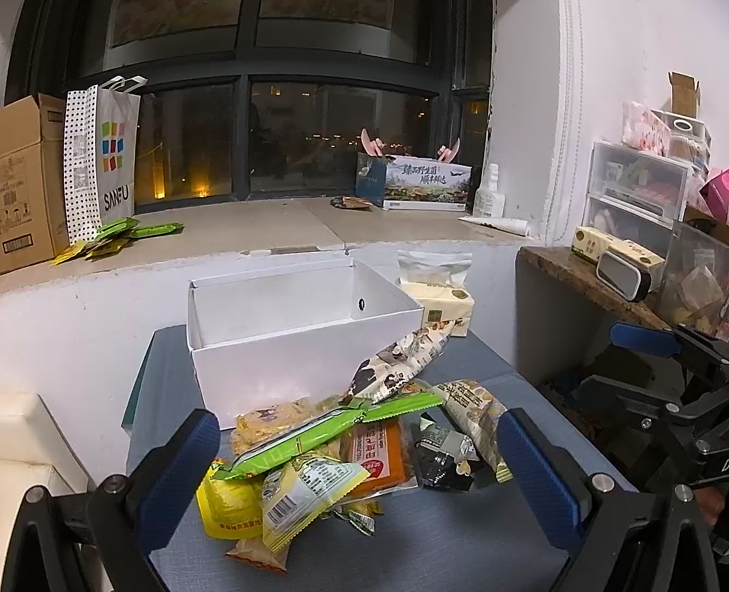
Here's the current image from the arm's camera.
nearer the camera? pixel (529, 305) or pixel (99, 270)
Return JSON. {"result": "pixel (99, 270)"}
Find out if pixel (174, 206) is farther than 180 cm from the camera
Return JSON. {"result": false}
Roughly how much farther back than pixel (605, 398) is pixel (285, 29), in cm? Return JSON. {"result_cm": 69.6}
